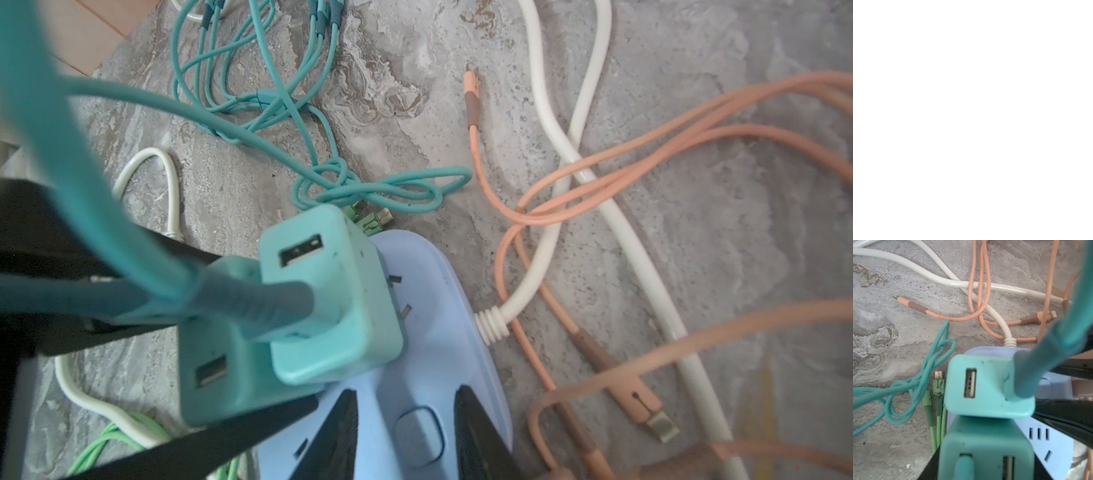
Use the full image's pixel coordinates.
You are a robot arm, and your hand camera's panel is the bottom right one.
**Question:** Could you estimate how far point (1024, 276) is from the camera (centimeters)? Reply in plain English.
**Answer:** Point (1024, 276) lies at roughly 15.0 centimeters from the camera.

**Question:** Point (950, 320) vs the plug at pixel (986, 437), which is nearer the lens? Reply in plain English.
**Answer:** Of the two, point (950, 320) and the plug at pixel (986, 437), the one nearest the camera is the plug at pixel (986, 437).

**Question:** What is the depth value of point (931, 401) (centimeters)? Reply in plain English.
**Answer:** Relative to the camera, point (931, 401) sits at a depth of 13.4 centimeters.

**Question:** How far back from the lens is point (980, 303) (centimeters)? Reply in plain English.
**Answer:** Along the camera's viewing axis, point (980, 303) is 14.0 centimeters out.

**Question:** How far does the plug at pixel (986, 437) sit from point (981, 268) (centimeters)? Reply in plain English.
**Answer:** Measured point to point, point (981, 268) and the plug at pixel (986, 437) are 15.8 centimeters apart.

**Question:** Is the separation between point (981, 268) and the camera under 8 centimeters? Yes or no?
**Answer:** no

